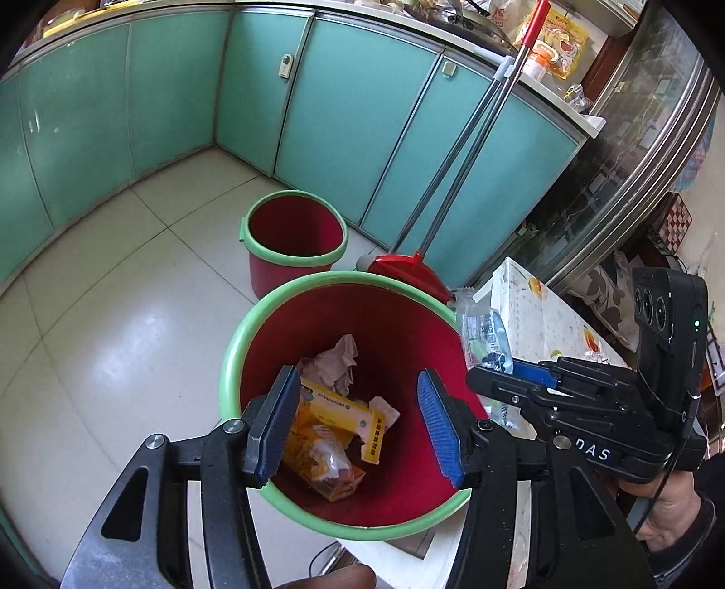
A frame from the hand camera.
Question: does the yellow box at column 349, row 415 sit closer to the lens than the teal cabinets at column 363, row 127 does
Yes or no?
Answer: yes

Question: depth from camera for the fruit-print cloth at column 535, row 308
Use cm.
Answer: 40.5

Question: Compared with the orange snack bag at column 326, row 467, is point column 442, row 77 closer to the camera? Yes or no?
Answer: no

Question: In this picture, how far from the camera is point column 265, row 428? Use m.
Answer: 0.079

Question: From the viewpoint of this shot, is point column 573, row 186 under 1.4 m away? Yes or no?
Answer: yes

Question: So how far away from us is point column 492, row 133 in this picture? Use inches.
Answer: 22.5

